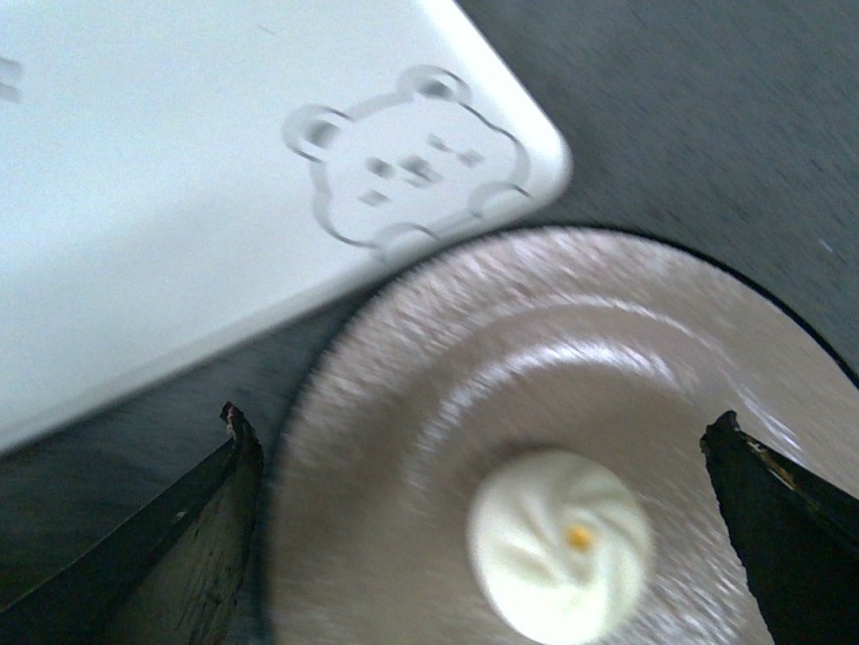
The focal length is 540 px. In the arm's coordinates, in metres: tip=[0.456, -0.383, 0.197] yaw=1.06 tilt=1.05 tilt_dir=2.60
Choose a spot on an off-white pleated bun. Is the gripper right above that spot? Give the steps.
Off-white pleated bun: at (561, 544)
Where the gripper would land: (429, 533)
Error right in the picture ≈ 0.044 m
Error up in the picture ≈ -0.004 m
Picture right, in the arm's axes = (cos(yaw), sin(yaw)) = (cos(1.06), sin(1.06)) = (0.489, 0.872)
Picture up, in the arm's axes = (-sin(yaw), cos(yaw)) = (-0.872, 0.489)
Move = error right · picture right + error up · picture up = 0.044 · (0.489, 0.872) + (-0.004) · (-0.872, 0.489) = (0.025, 0.036) m
Target = tip + move = (0.456, -0.383) + (0.025, 0.036) = (0.481, -0.347) m
Length of the move = √(0.025² + 0.036²) = 0.044 m
Lined up (within 0.02 m)? 0.044 ≥ 0.02, so no
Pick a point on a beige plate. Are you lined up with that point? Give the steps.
Beige plate: at (430, 391)
Where the gripper would land: (429, 533)
Error right in the picture ≈ -0.001 m
Error up in the picture ≈ 0.047 m
Picture right, in the arm's axes = (cos(yaw), sin(yaw)) = (cos(1.06), sin(1.06)) = (0.489, 0.872)
Picture up, in the arm's axes = (-sin(yaw), cos(yaw)) = (-0.872, 0.489)
Move = error right · picture right + error up · picture up = -0.001 · (0.489, 0.872) + 0.047 · (-0.872, 0.489) = (-0.041, 0.022) m
Target = tip + move = (0.456, -0.383) + (-0.041, 0.022) = (0.415, -0.361) m
Length of the move = √((-0.041)² + 0.022²) = 0.047 m
Lined up (within 0.02 m)? 0.047 ≥ 0.02, so no
